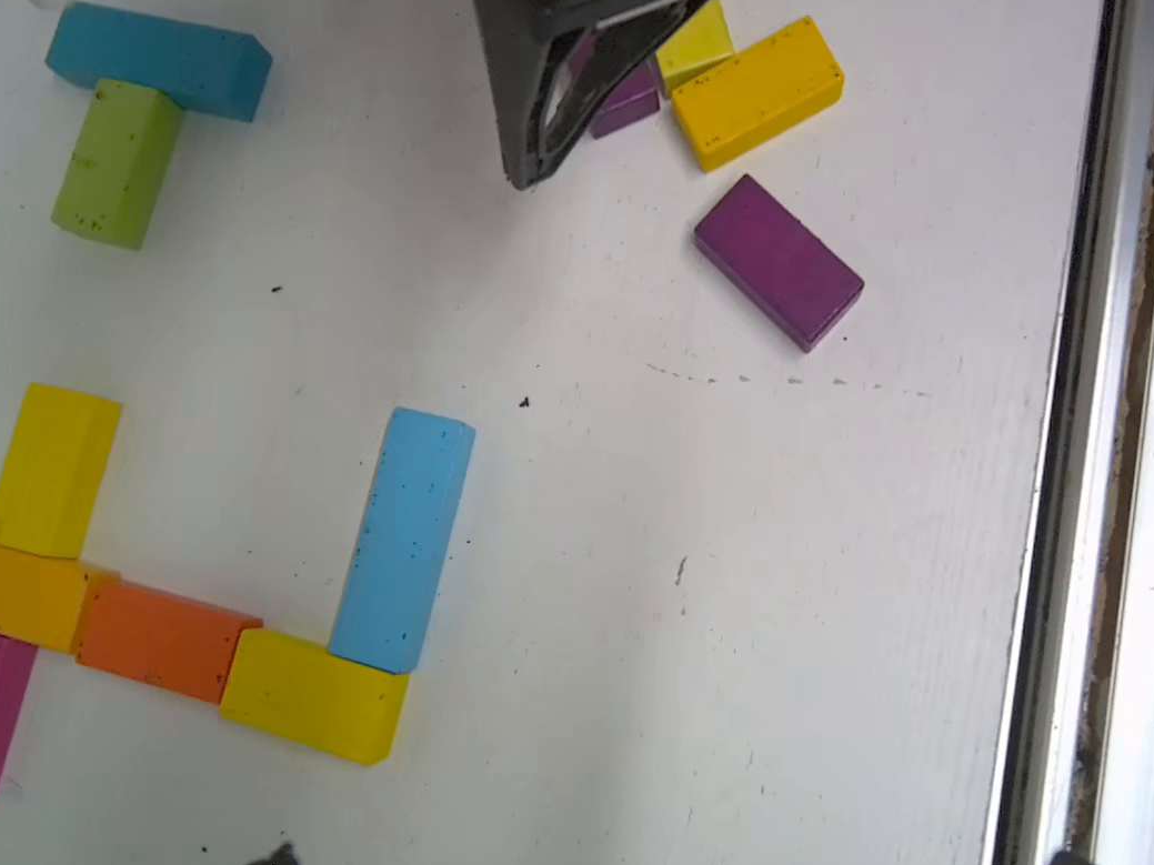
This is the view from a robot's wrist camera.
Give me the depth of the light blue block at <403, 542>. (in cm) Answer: 26.9
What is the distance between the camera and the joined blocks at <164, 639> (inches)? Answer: 10.8
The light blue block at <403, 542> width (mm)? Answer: 32
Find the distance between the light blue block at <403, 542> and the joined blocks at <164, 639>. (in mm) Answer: 95
